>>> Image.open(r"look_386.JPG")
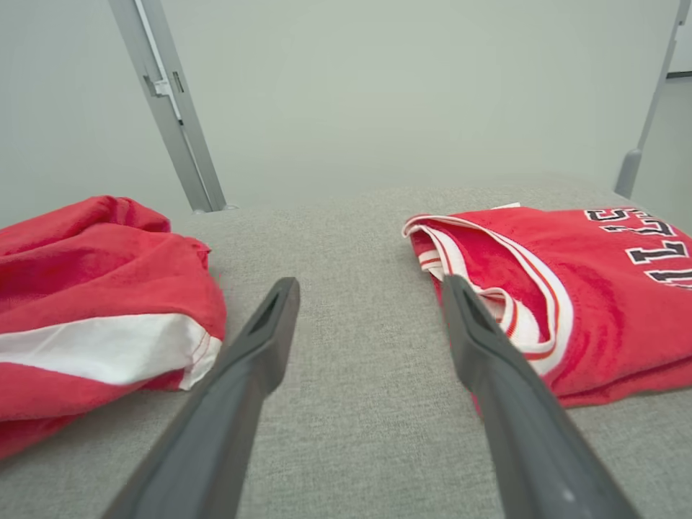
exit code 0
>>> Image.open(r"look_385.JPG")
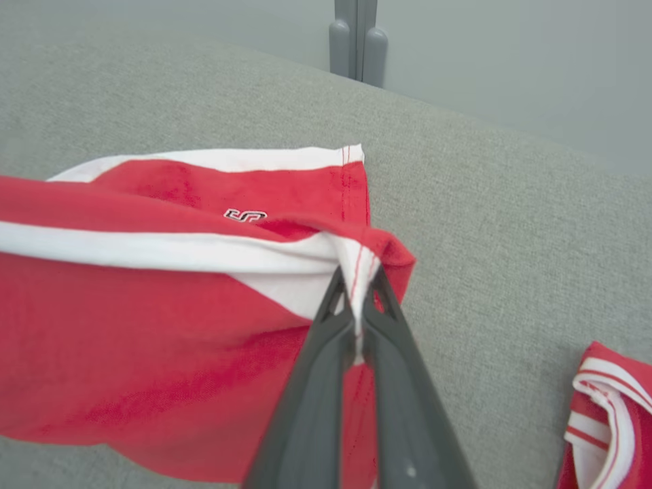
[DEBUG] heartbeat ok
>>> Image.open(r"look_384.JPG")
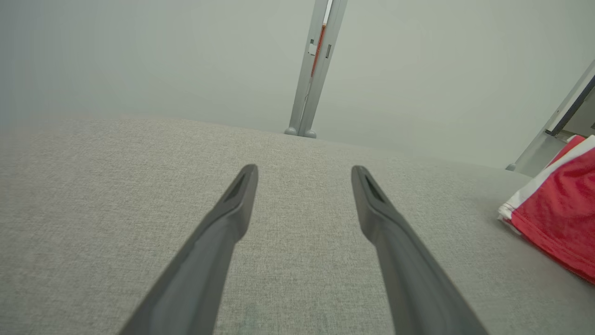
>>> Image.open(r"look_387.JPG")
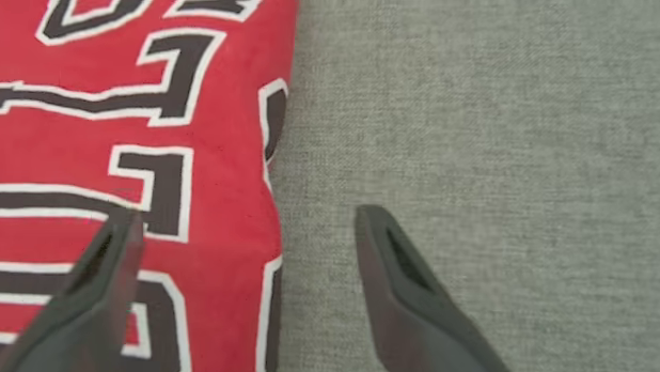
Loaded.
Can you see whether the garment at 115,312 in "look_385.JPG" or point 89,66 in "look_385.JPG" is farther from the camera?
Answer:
point 89,66 in "look_385.JPG"
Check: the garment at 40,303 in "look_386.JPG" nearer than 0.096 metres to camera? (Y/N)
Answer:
N
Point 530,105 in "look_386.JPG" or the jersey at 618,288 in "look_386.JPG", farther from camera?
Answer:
point 530,105 in "look_386.JPG"
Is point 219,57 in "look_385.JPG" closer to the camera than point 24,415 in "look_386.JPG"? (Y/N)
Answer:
N
